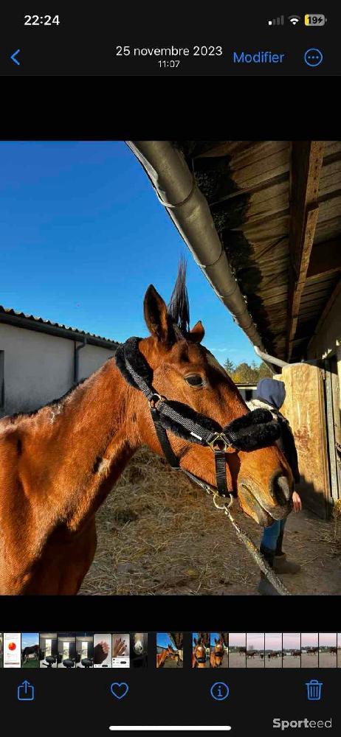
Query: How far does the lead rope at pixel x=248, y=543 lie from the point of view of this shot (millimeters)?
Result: approx. 1173 millimeters
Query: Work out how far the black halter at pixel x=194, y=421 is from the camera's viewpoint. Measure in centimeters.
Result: approx. 120.4 centimeters
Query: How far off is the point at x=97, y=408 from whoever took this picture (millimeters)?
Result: approx. 1320 millimeters
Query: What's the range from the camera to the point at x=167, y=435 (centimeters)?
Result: approx. 126.3 centimeters
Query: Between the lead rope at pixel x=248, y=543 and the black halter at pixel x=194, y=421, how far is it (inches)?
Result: approx. 15.9 inches
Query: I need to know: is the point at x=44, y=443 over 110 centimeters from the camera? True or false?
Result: true
